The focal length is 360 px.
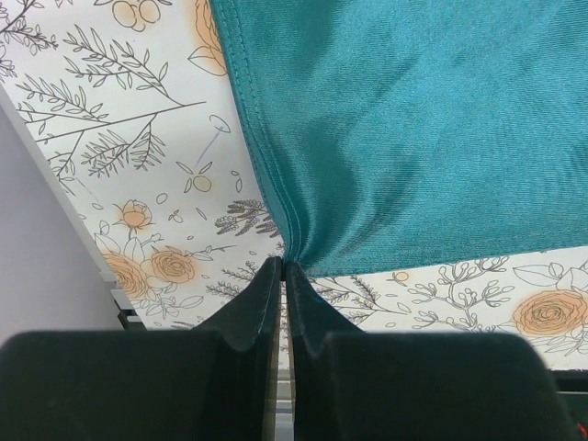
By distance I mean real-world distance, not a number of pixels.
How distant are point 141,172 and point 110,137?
2.1 cm

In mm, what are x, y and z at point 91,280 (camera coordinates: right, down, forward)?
(-136, 40, 249)

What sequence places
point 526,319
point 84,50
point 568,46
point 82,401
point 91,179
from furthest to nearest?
point 526,319 > point 91,179 > point 84,50 > point 568,46 > point 82,401

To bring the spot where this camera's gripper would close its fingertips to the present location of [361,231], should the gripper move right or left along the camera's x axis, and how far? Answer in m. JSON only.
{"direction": "right", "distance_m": 0.038}

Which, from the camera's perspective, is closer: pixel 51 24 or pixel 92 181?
pixel 51 24

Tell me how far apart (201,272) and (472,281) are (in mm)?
154

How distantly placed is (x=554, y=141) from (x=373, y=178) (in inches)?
2.89

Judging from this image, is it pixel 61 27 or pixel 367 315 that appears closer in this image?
pixel 61 27

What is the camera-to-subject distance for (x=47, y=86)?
159mm

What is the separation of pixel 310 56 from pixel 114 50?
0.266ft

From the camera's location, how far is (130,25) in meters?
0.141

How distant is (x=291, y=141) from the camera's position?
157 millimetres

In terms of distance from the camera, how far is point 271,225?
190 millimetres

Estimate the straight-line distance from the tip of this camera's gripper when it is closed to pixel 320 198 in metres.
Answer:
0.039

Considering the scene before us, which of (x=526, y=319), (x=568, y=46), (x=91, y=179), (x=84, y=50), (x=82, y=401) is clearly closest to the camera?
(x=82, y=401)

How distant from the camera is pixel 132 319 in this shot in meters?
0.279

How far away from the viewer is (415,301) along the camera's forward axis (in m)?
0.210

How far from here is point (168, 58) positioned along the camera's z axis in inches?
5.76

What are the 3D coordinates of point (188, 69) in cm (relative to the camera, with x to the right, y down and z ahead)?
(-4.0, -6.4, 14.8)

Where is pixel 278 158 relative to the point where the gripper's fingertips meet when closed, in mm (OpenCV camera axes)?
(-2, -47, 12)

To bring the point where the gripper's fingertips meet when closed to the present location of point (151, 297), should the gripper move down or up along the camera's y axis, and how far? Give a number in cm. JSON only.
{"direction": "down", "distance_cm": 3.0}

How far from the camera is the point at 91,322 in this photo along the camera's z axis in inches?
10.06

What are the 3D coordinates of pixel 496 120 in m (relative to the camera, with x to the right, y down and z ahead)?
(0.084, -0.041, 0.143)

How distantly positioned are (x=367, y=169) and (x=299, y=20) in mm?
66

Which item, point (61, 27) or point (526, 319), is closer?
point (61, 27)

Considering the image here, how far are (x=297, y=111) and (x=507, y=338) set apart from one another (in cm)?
13.1

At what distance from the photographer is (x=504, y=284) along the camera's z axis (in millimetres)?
195
